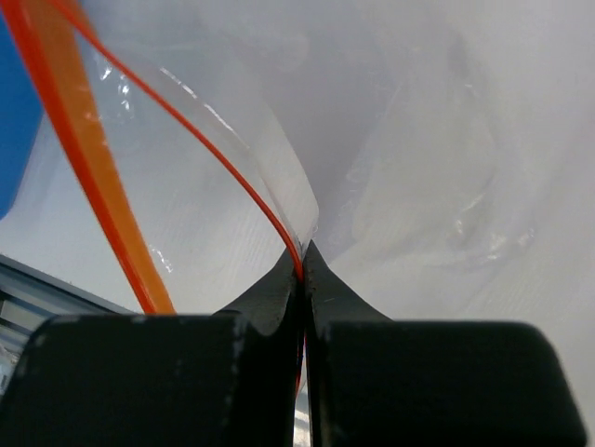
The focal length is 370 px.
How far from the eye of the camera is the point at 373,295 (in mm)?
347

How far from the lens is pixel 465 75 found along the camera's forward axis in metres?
0.31

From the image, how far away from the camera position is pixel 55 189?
352 millimetres

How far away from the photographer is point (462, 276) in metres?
0.34

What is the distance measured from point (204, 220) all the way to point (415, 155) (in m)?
0.20

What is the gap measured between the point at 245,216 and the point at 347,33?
0.596 feet

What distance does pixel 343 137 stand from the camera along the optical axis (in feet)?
1.07

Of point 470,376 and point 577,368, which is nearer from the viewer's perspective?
point 470,376

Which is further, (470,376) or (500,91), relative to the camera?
(500,91)

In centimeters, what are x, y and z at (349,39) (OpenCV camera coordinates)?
(4.1, -14.3, 31.3)

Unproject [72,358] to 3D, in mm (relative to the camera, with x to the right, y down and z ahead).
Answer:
(-25, 16, 38)

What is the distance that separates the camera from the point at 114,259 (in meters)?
0.36

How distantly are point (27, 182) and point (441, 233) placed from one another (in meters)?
0.40

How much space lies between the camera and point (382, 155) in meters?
0.33

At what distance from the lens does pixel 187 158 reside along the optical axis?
0.34m

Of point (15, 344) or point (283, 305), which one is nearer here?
point (283, 305)

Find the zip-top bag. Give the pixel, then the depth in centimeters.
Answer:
[400, 158], 32.5 centimeters

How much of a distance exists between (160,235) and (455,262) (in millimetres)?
282
